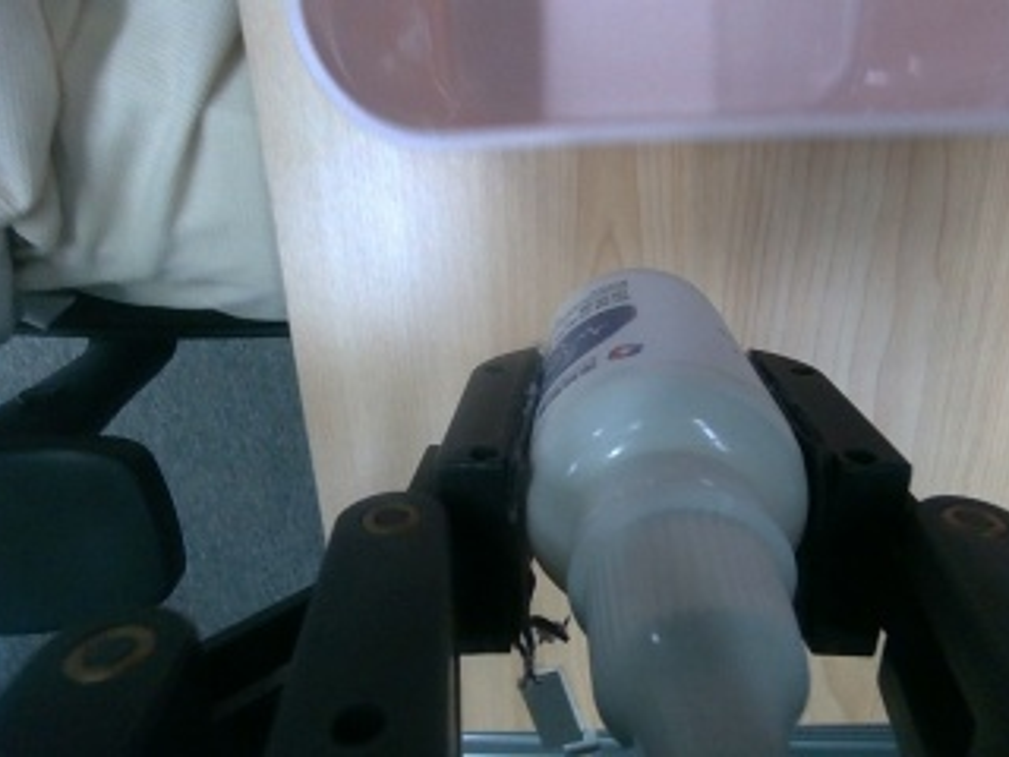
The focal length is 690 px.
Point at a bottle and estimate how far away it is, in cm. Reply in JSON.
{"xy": [670, 474], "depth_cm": 7.1}
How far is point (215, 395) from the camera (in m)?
0.914
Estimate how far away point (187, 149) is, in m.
0.278
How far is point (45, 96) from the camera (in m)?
0.254
